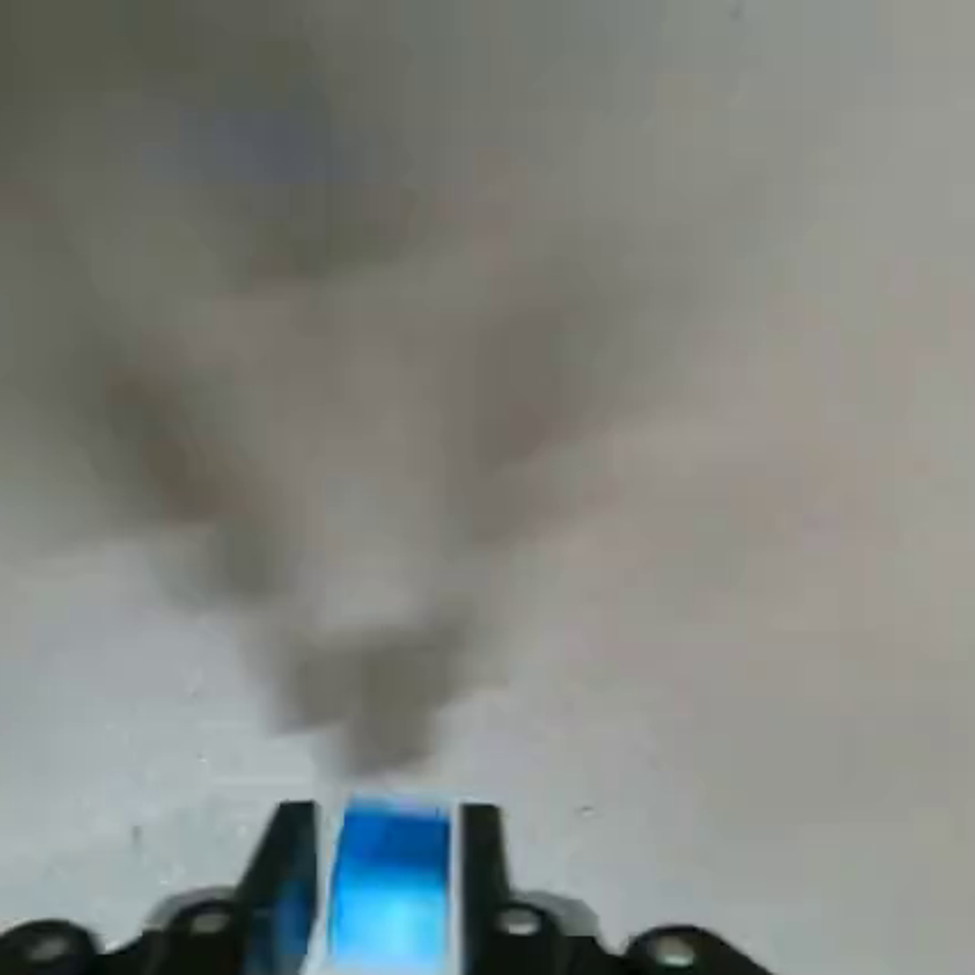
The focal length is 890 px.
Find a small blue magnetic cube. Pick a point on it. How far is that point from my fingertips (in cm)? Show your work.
Where the fingertips would meet: pixel (392, 852), depth: about 15.6 cm
Small blue magnetic cube: pixel (393, 861), depth: about 13.6 cm
Ahead = object depth - fingertip depth = 13.6 - 15.6 = -2.0 cm
Right of the fingertips: about 0.1 cm
Down from the fingertips: about -0.5 cm
Total distance = sqrt(ahead^2 + right^2 + down^2) = sqrt((-2.0)^2 + 0.1^2 + (-0.5)^2) = 2.1 cm
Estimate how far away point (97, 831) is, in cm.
16.8
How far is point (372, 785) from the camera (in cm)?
17.2
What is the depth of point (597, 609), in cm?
16.3
